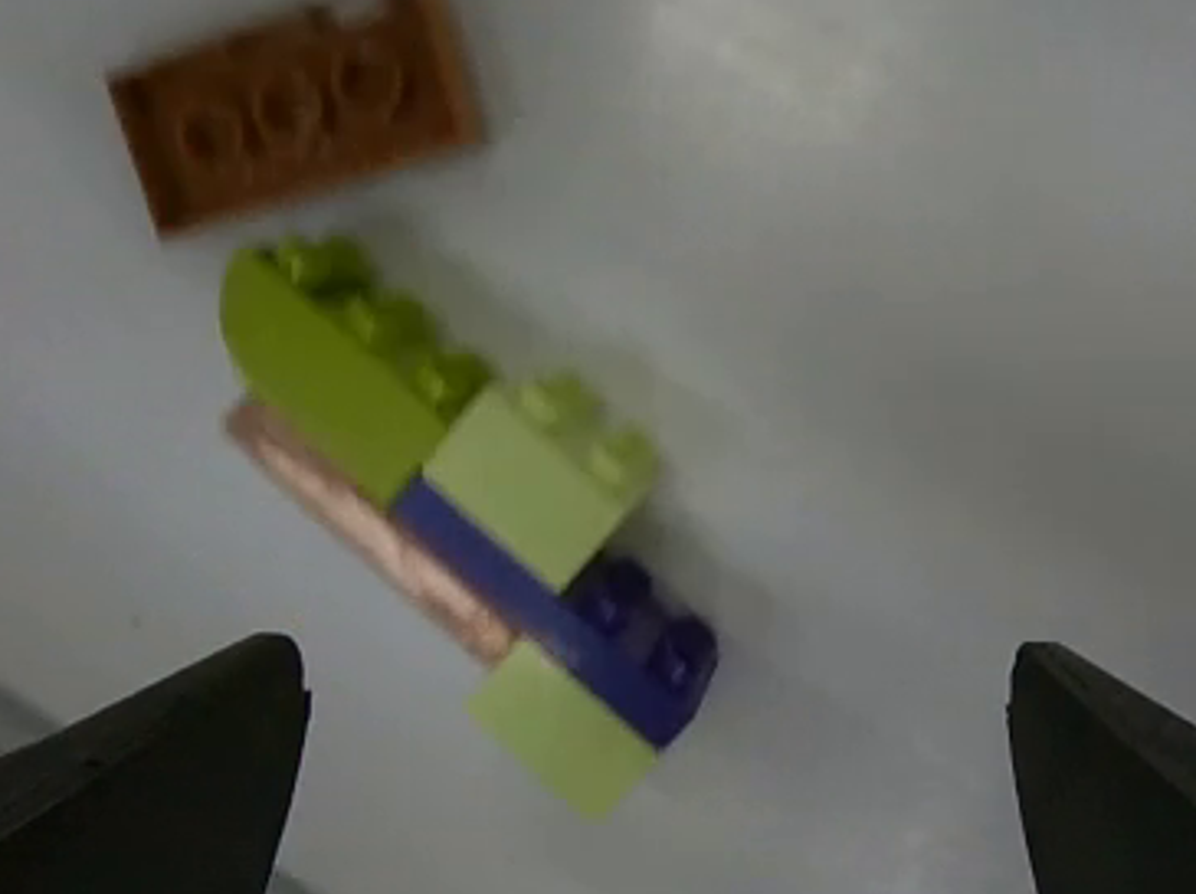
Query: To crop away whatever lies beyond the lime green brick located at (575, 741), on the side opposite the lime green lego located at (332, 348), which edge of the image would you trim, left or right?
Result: right
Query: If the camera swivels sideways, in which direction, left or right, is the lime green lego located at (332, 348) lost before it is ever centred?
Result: right
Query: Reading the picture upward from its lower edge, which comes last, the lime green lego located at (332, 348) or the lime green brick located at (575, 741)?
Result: the lime green lego
